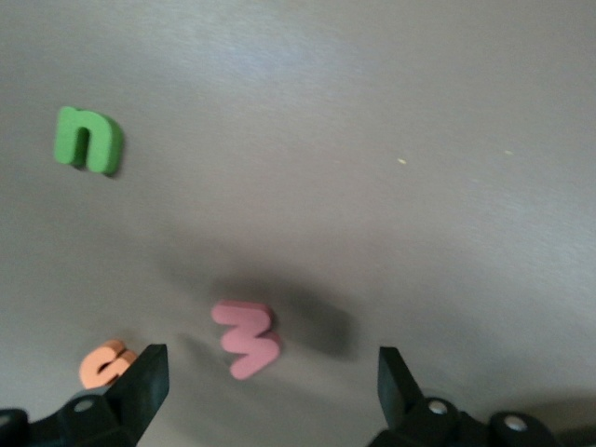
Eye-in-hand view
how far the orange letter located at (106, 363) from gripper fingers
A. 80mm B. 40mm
A

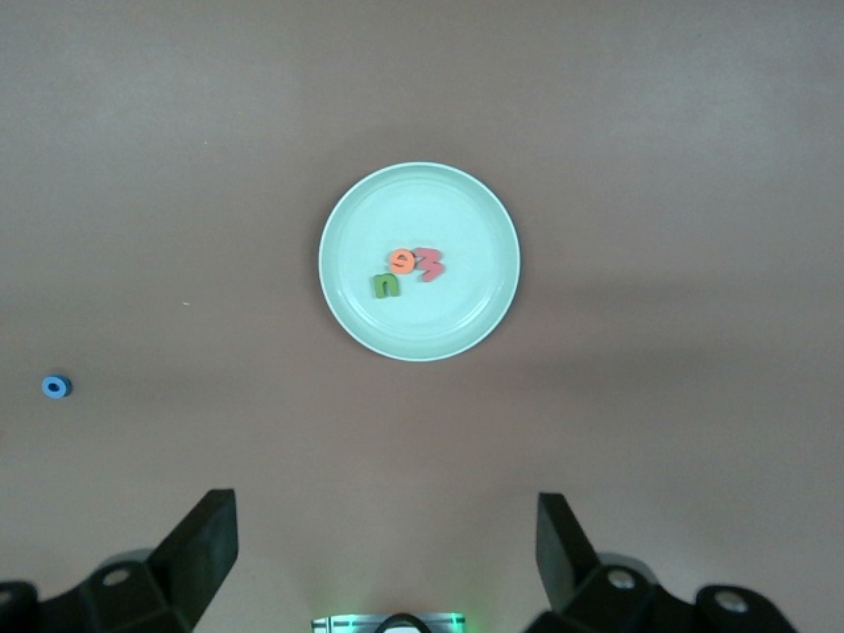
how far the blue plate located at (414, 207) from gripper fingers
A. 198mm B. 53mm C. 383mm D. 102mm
C

